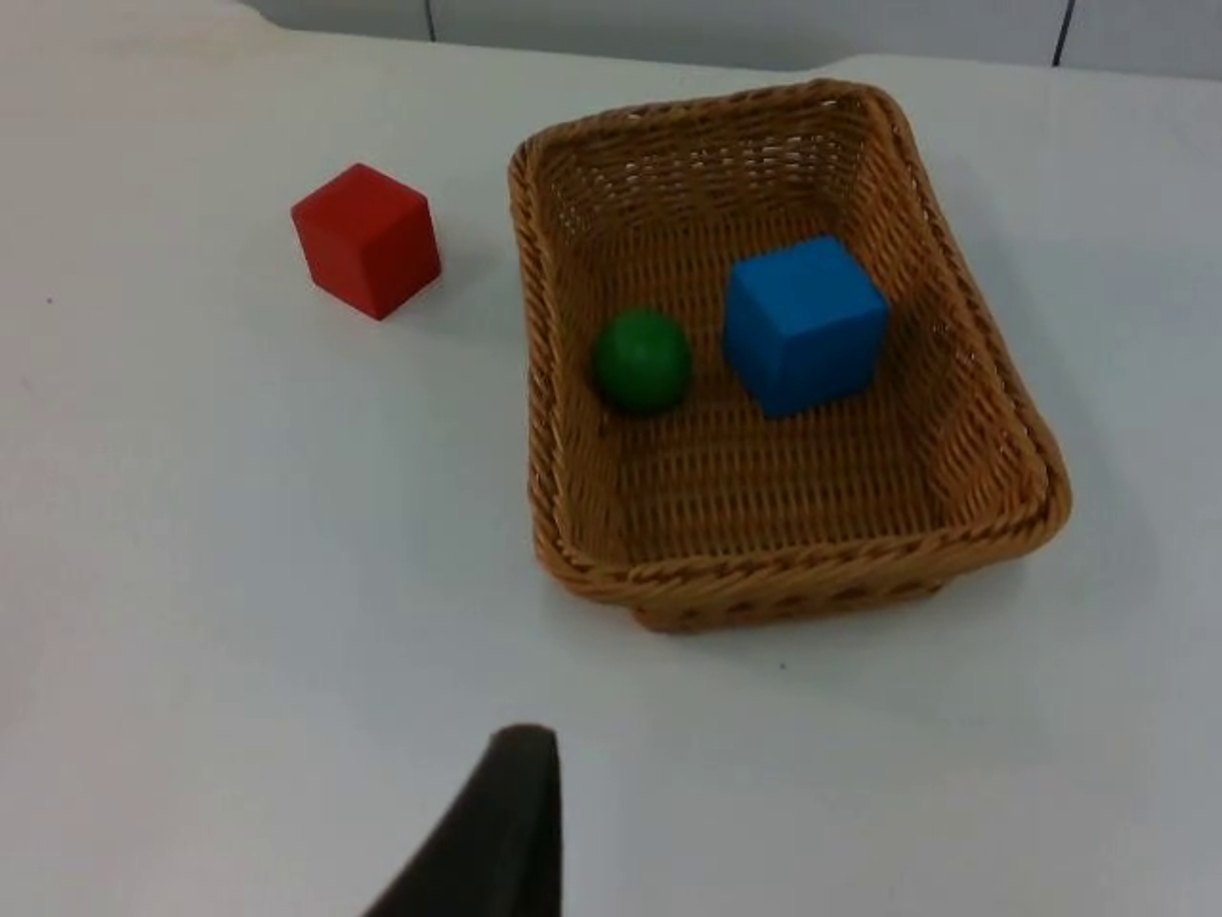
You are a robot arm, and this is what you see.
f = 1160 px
Should a claim that the basket at (x=575, y=554) takes up less space than the green ball be corrected? Answer in JSON. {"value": "yes"}
Which one is the better candidate to cover up the other by being placed over it, the green ball or the basket at (x=575, y=554)? Answer in JSON. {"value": "the basket"}
To decrease the gap between the green ball and the red cube at (x=367, y=237) by moving only the green ball, do I sweep it right or left in the image? Answer in JSON. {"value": "left"}
An instruction says 'move ___ from the green ball to reach the red cube at (x=367, y=237)' in the camera's view. Which word would make it wrong, left or right? Answer in JSON. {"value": "right"}
